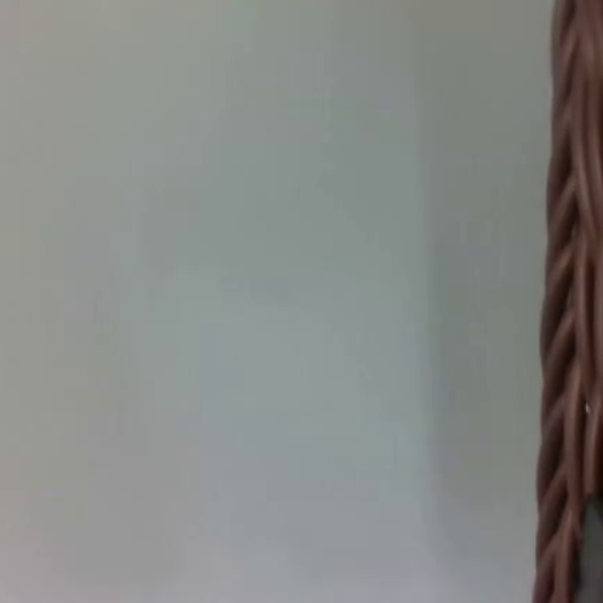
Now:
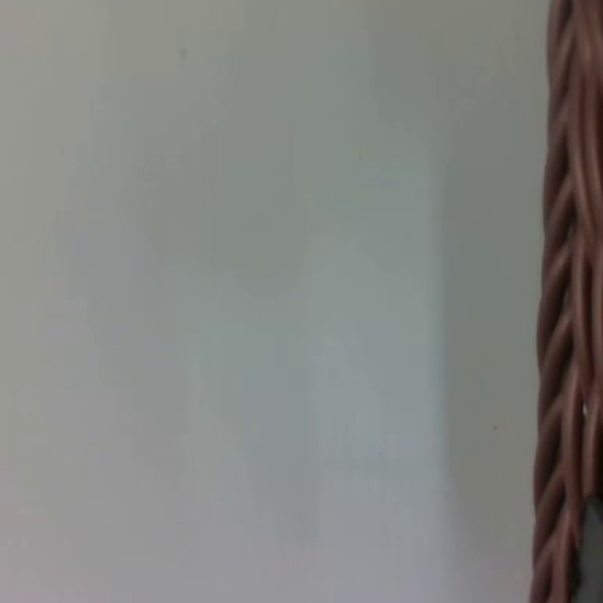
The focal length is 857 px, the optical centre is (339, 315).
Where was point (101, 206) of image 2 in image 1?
[129, 547]
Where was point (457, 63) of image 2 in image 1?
[432, 390]
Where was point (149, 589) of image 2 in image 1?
out of view
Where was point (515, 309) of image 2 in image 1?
[487, 587]
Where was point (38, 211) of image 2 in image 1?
[76, 560]
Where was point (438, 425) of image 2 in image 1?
out of view
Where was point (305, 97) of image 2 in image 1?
[302, 435]
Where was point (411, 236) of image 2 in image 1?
[394, 535]
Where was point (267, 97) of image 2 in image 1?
[270, 439]
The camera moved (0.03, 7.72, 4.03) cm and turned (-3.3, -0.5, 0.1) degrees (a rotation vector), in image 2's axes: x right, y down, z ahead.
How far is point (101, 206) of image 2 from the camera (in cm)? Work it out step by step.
Same point in image 1: (129, 547)
Lens distortion: small
Corrected for the turn = (129, 547) rotated by (3.3, 0.5, -0.1) degrees = (140, 495)
Shift in y = 495 - 206 = 289 px
Pixels from centre = 495 - 315 = 180 px
Depth = (focal length * move down - pixels from centre * move ahead) / shift = (857 * 7.72 - 180 * 4.03) / 289 = (6616.04 - 725.4) / 289 = 5890.64 / 289 = 20.4 cm
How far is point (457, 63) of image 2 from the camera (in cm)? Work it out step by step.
Same point in image 1: (432, 390)
Lens distortion: small
Corrected for the turn = (432, 390) rotated by (3.3, 0.5, -0.1) degrees = (439, 340)
Shift in y = 340 - 63 = 277 px
Pixels from centre = 340 - 315 = 25 px
Depth = (focal length * move down - pixels from centre * move ahead) / shift = (857 * 7.72 - 25 * 4.03) / 277 = (6616.04 - 100.75) / 277 = 6515.29 / 277 = 23.5 cm
